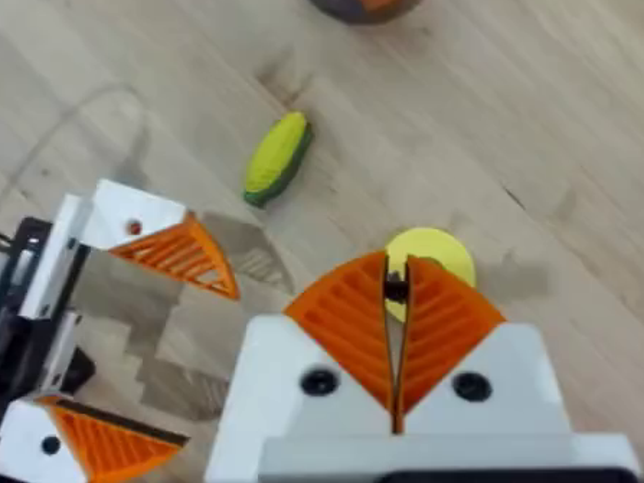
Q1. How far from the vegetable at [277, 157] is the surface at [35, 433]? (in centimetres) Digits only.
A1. 26.0

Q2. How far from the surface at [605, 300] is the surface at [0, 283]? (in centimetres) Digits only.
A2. 45.7

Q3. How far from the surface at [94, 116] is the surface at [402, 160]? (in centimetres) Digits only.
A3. 28.6

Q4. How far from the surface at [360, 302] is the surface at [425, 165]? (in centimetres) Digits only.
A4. 33.9

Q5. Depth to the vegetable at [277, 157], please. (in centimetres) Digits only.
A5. 45.9

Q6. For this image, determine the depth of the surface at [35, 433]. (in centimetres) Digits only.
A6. 31.3

